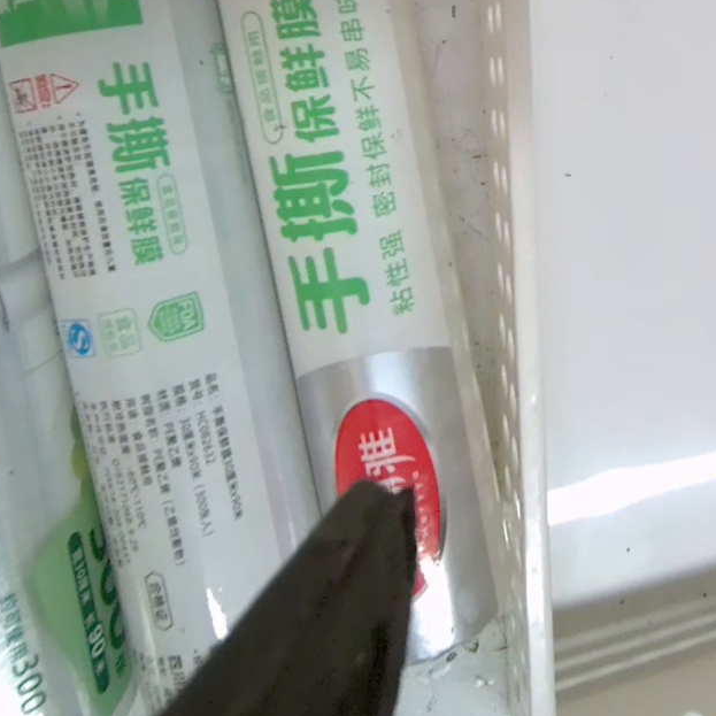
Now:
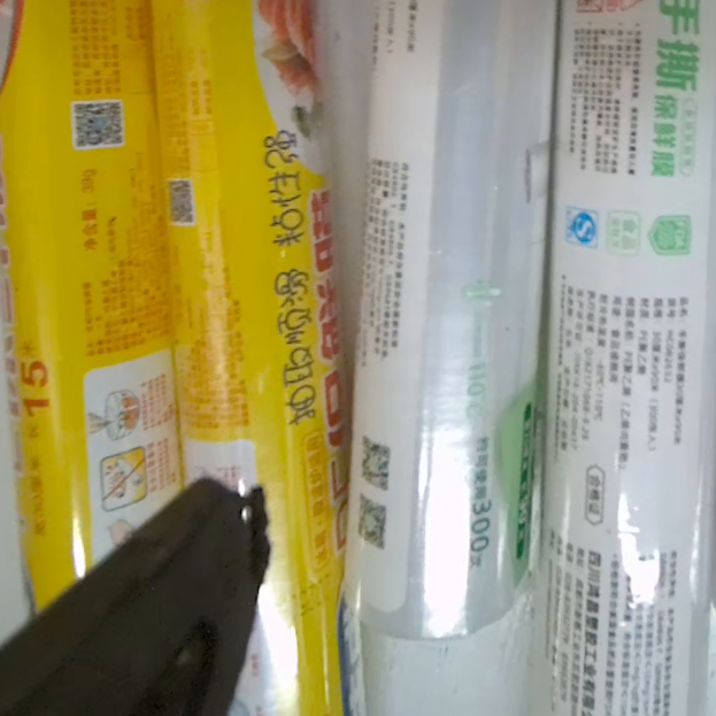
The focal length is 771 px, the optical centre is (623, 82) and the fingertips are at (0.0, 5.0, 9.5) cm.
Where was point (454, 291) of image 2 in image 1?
out of view
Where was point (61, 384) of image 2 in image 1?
out of view
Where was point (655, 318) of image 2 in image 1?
[179, 406]
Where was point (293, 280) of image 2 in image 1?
out of view
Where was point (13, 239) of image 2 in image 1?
out of view
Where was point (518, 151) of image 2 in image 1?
out of view
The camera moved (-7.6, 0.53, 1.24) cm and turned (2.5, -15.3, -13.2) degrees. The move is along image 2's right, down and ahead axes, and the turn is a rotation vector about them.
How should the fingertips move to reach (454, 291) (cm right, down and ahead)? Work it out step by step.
Same point in image 1: out of view, so can't triangulate
Depth ≈ 18.6 cm
Right of the camera ≈ -4.1 cm
Down from the camera ≈ 4.7 cm
From the fingertips = (right, down, depth) - fingertips = (-4.1, 4.7, 18.6) - (0.0, 5.0, 9.5) = (-4.1, -0.3, 9.1) cm
Is that point where the fingertips would close? no
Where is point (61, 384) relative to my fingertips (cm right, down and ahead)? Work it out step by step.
Same point in image 1: out of view, so can't triangulate
Depth ≈ 18.4 cm
Right of the camera ≈ -13.4 cm
Down from the camera ≈ 6.8 cm
From the fingertips = (right, down, depth) - fingertips = (-13.4, 6.8, 18.4) - (0.0, 5.0, 9.5) = (-13.4, 1.8, 8.9) cm
Is that point where the fingertips would close? no
